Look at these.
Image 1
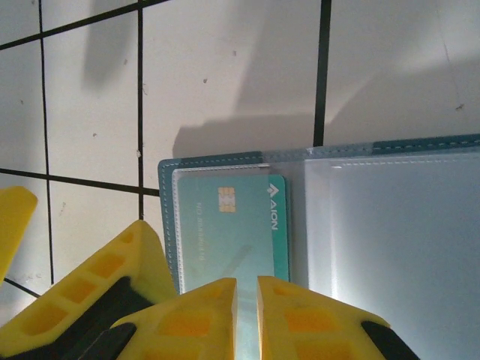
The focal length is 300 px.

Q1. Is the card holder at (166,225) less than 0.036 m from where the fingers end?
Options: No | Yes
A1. No

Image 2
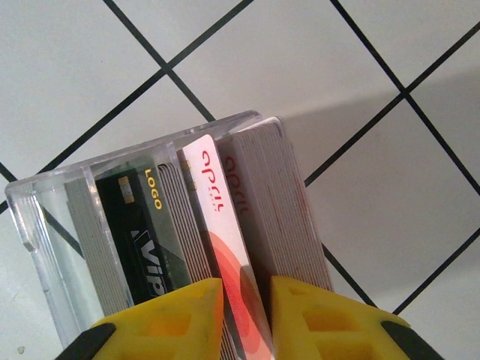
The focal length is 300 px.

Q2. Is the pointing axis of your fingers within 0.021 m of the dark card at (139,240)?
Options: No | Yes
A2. No

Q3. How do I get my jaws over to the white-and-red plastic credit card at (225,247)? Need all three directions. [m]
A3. Left by 0.007 m, up by 0.011 m and forward by 0.008 m.

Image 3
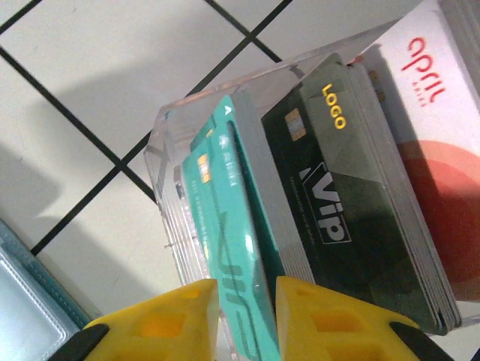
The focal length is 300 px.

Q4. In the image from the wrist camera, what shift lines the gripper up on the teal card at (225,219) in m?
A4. Left by 0.008 m and up by 0.011 m.

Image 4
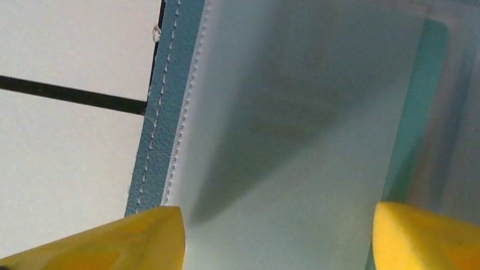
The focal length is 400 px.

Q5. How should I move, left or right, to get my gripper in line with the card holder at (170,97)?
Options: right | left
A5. left

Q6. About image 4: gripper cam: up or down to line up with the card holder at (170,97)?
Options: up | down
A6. up

